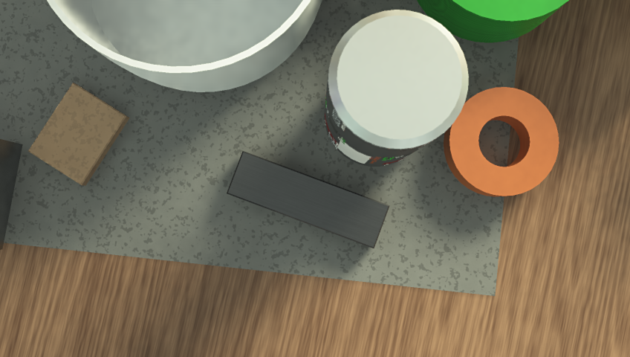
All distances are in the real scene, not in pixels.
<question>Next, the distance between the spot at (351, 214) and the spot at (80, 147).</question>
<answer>about 17.7 centimetres</answer>
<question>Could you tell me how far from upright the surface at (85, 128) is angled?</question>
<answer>about 90 deg</answer>
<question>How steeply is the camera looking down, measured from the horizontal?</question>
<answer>about 87 deg</answer>
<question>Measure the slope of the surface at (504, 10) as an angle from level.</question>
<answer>about 0 deg</answer>
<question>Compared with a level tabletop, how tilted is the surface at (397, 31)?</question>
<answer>about 0 deg</answer>
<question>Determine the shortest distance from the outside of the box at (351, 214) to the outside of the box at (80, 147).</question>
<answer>about 7.8 centimetres</answer>
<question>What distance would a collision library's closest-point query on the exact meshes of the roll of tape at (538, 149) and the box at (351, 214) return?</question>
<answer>about 4.7 centimetres</answer>
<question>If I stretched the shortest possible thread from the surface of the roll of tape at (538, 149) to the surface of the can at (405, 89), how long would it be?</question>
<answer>about 1.4 centimetres</answer>
